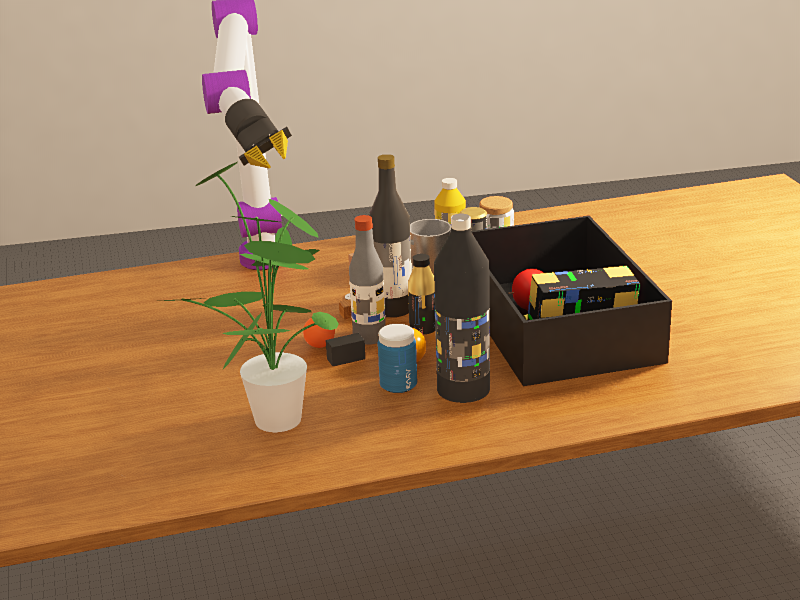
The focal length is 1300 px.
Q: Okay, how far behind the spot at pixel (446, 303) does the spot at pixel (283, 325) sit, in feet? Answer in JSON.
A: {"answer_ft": 1.1}
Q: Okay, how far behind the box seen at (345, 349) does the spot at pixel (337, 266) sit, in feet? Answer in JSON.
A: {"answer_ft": 1.2}
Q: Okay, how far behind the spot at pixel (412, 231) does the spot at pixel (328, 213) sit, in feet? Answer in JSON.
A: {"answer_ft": 7.4}
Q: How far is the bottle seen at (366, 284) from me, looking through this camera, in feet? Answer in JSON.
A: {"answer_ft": 7.4}
